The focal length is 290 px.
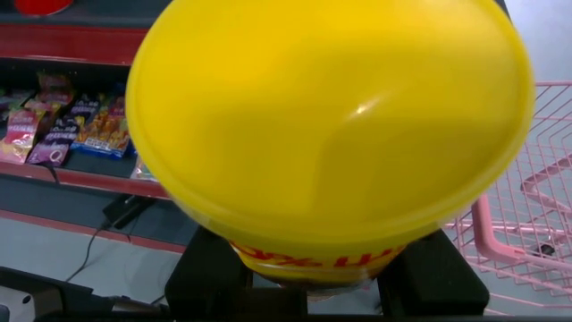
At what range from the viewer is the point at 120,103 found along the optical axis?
2.700 ft

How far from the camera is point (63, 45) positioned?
1.161 feet

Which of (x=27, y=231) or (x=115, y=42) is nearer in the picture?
(x=115, y=42)

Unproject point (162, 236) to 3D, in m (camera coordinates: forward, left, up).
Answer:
(1.077, 0.446, -0.276)

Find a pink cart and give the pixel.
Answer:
[536,206]

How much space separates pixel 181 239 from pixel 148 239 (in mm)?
128

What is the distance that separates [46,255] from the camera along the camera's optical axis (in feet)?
3.81

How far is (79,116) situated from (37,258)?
2.368ft

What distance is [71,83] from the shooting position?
91.9 cm

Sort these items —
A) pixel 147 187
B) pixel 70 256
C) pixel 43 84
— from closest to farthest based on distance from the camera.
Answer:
pixel 147 187
pixel 43 84
pixel 70 256

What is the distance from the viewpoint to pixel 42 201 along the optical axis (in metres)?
1.17

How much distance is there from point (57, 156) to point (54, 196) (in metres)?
0.54

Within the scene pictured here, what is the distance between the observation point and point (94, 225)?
3.610ft

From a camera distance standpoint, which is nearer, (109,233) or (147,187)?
(147,187)

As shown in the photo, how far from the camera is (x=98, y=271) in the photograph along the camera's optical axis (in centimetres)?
112.1

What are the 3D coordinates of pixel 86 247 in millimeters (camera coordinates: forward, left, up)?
(1154, 775, -338)

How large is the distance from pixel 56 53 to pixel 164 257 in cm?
91.4

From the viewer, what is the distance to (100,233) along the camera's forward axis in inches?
43.68
